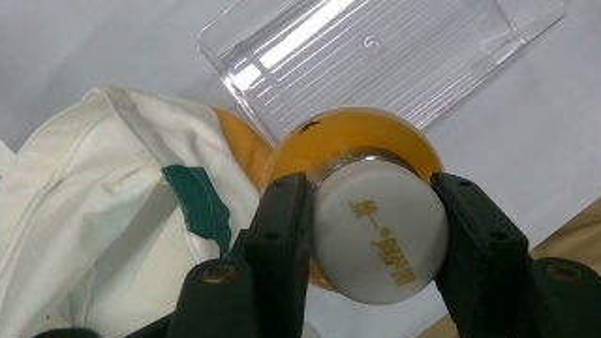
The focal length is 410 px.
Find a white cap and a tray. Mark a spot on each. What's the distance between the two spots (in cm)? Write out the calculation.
White cap: pixel (380, 231), depth ≈ 8.9 cm
Tray: pixel (382, 30), depth ≈ 38.0 cm
Offset in the image plane ≈ 15.6 cm
Depth offset = 38.0 - 8.9 = 29.1 cm
Total distance = √(offset in the image plane² + depth offset²) = √(15.6² + 29.1²) = 33.0 cm
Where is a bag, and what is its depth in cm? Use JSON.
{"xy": [74, 228], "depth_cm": 28.6}
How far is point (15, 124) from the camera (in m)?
0.358
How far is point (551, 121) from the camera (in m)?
0.408
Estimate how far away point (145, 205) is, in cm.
35.5
